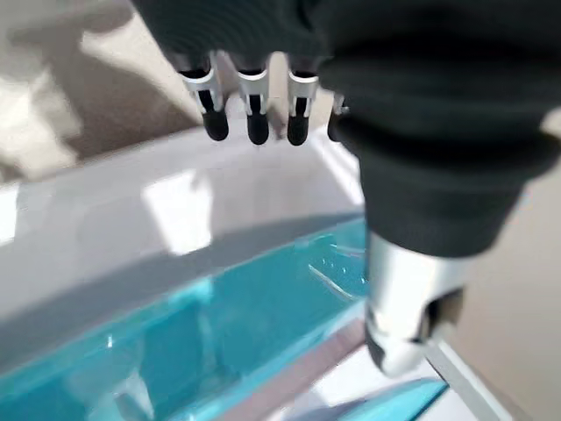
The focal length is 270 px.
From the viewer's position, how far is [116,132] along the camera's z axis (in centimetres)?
57.8

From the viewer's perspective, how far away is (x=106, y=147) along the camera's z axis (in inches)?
23.23
